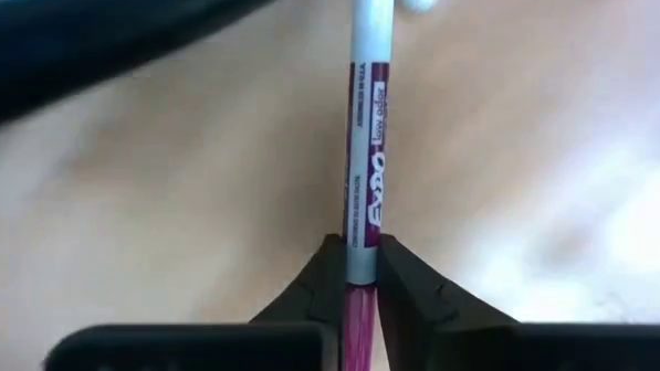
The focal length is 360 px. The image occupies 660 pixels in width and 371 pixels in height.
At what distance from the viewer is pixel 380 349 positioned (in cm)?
12.9

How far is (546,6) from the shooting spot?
10.6 cm

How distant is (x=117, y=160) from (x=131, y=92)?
20 mm

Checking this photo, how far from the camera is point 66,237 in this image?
0.352ft

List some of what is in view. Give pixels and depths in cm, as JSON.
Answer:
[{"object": "pink label", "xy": [363, 155], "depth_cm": 9.3}]

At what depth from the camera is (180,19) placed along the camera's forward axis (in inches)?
3.67

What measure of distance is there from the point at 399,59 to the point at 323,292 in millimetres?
71

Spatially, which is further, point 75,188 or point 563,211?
point 563,211

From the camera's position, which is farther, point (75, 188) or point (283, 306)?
point (75, 188)

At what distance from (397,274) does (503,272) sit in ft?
0.233

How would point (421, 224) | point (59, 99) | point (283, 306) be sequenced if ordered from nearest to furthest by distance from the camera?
1. point (283, 306)
2. point (59, 99)
3. point (421, 224)

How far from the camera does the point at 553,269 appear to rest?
133mm

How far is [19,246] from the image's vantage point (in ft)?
0.349

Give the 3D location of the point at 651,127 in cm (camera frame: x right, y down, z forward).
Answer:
(11.0, -2.0, 12.2)

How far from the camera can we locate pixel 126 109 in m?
0.100

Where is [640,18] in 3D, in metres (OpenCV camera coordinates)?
(0.096, -0.052, 0.111)

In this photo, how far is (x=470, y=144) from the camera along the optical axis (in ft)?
0.378
